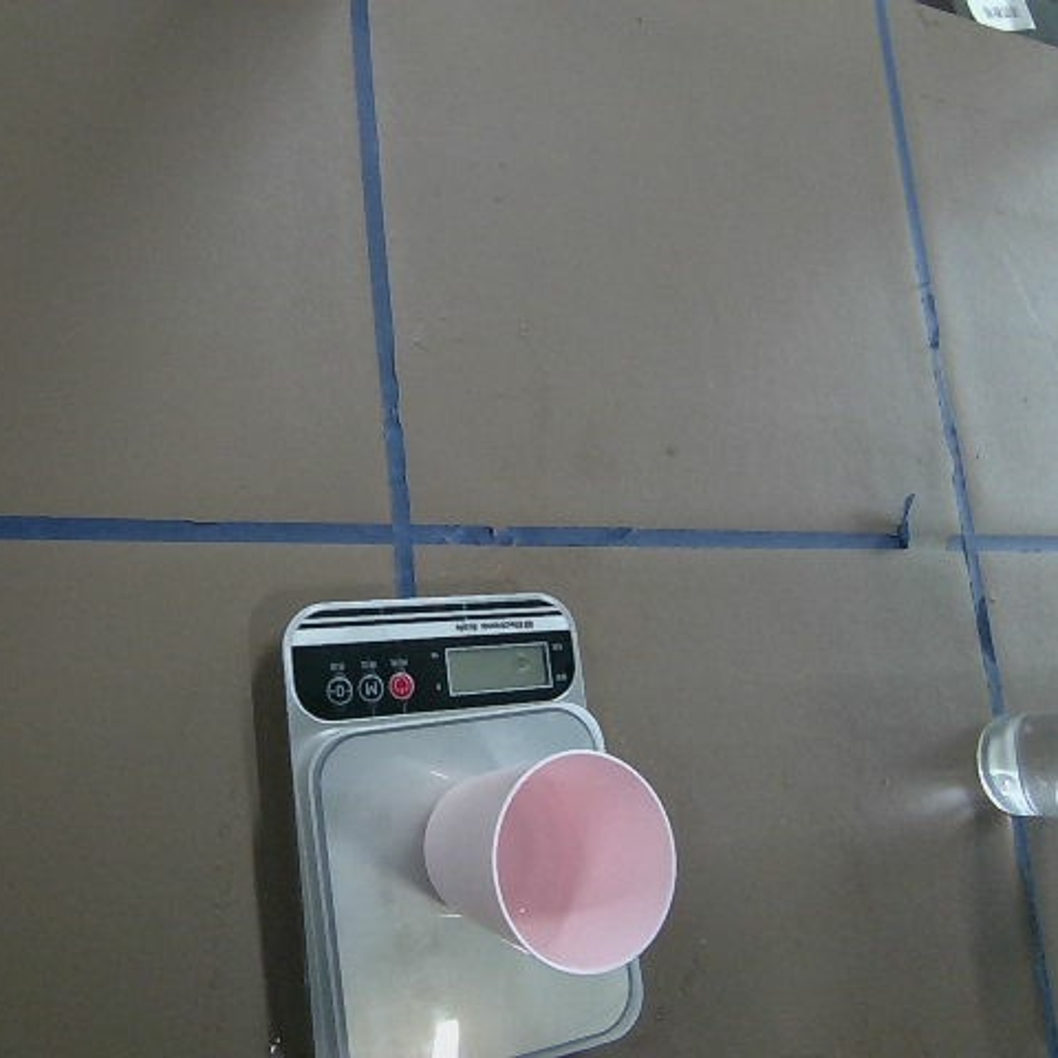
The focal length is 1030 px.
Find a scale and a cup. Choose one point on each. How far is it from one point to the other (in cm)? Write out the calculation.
Scale: at (417, 695), depth ≈ 46.2 cm
Cup: at (549, 849), depth ≈ 43.0 cm
Difference across the image ≈ 8.1 cm
Depth difference = 46.2 - 43.0 = 3.2 cm
Straight-line distance = √(difference across the image² + depth difference²) = √(8.1² + 3.2²) = 8.7 cm
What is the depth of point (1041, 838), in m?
0.624
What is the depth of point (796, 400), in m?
0.618
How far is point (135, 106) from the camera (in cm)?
48.8
